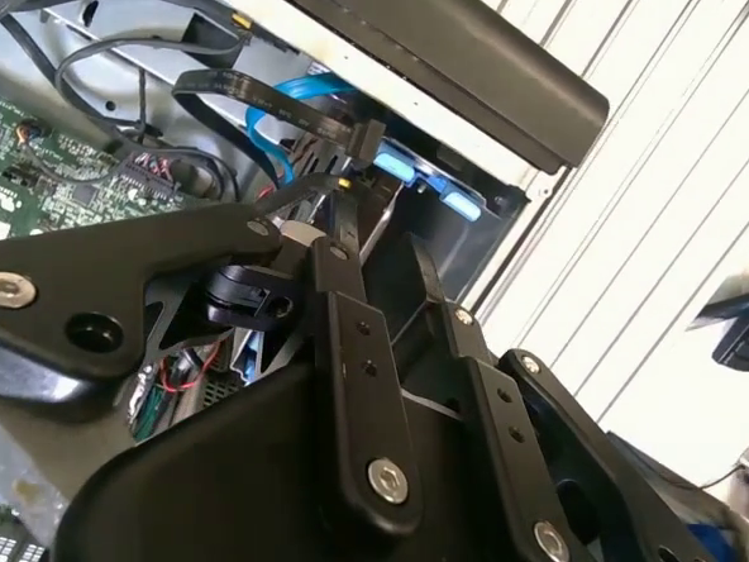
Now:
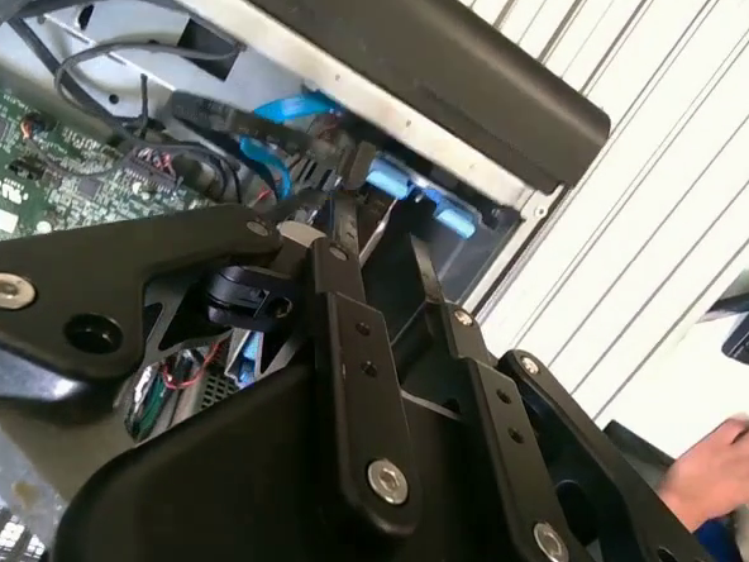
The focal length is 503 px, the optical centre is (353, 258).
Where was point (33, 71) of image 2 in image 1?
[29, 78]
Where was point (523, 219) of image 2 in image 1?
[528, 199]
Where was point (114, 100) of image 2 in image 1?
[111, 107]
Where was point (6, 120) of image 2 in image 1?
[1, 127]
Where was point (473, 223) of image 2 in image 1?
[479, 207]
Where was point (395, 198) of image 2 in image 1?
[401, 182]
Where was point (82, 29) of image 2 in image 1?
[86, 25]
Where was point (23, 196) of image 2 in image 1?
[16, 204]
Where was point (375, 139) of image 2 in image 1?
[383, 119]
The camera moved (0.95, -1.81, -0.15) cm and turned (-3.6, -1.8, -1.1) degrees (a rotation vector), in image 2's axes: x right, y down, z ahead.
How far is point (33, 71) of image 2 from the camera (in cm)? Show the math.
Match in image 1: (29, 78)
Lens distortion: small
Corrected for the turn = (29, 78) rotated by (3.6, 1.8, 1.1) degrees = (47, 39)
Disparity in y = 39 − 71 = -32 px
Pixels from centre = 39 − 258 = -219 px
Depth = (focal length × move down − pixels from centre × move ahead) / disparity = (503 × (-1.81) − (-219) × (-0.15)) / (-32) = (-910.43 − 32.85) / (-32) = -943.28 / (-32) = 29.5 cm
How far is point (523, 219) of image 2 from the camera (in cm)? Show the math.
Match in image 1: (528, 199)
Lens distortion: small
Corrected for the turn = (528, 199) rotated by (3.6, 1.8, 1.1) degrees = (549, 169)
Disparity in y = 169 − 219 = -50 px
Pixels from centre = 169 − 258 = -89 px
Depth = (focal length × move down − pixels from centre × move ahead) / disparity = (503 × (-1.81) − (-89) × (-0.15)) / (-50) = (-910.43 − 13.35) / (-50) = -923.78 / (-50) = 18.5 cm
